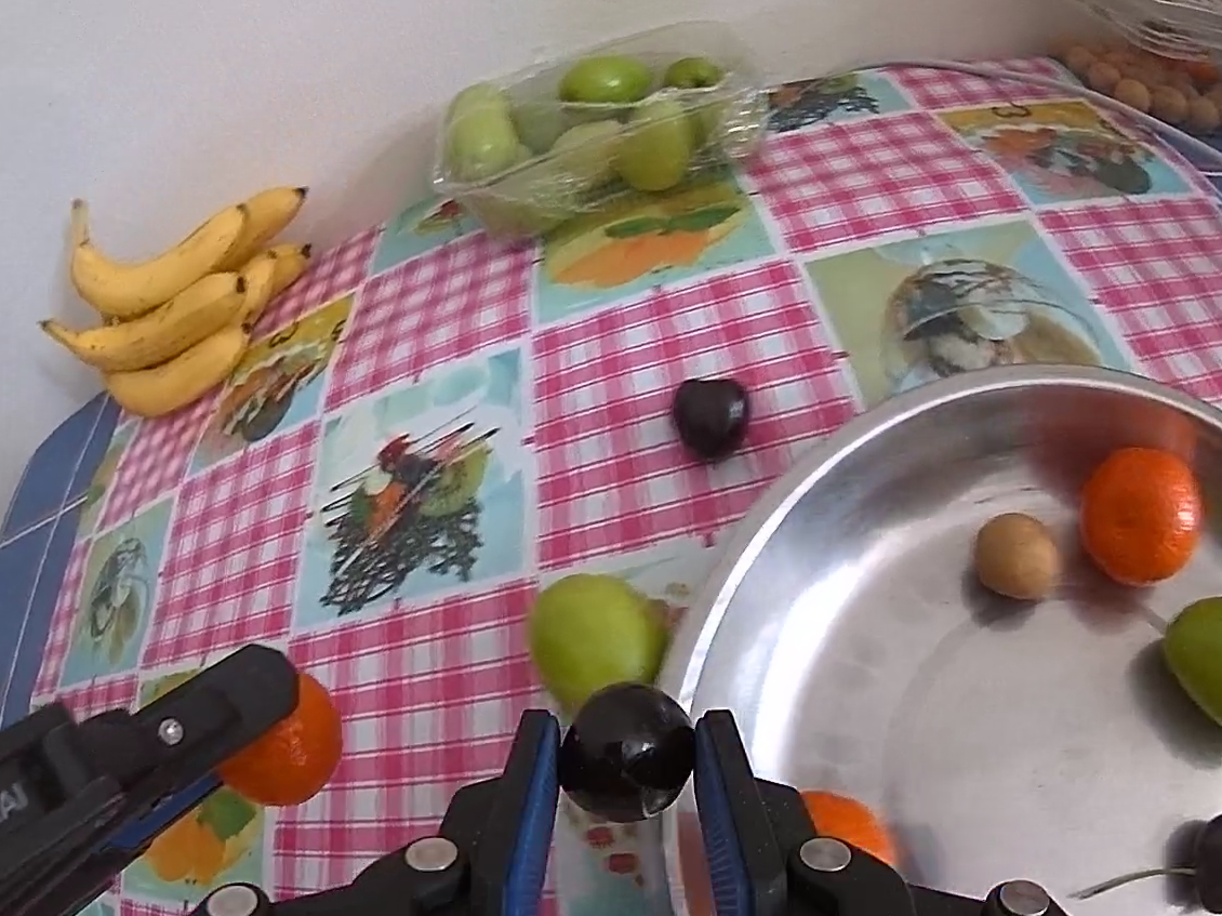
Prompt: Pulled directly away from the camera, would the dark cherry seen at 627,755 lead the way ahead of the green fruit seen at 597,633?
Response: no

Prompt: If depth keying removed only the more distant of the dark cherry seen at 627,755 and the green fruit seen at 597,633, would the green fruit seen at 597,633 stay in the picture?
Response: no

